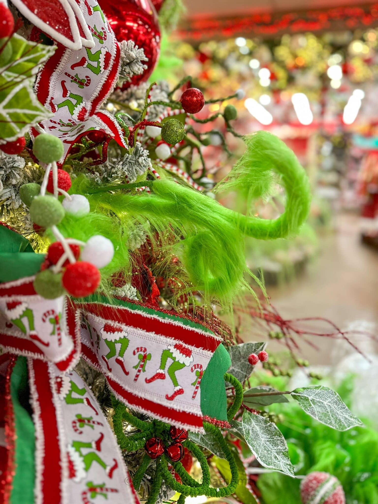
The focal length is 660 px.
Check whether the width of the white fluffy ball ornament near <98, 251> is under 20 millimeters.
No
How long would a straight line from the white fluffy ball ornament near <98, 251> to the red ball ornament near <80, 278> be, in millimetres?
Around 38 millimeters
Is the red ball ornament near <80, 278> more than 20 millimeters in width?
Yes
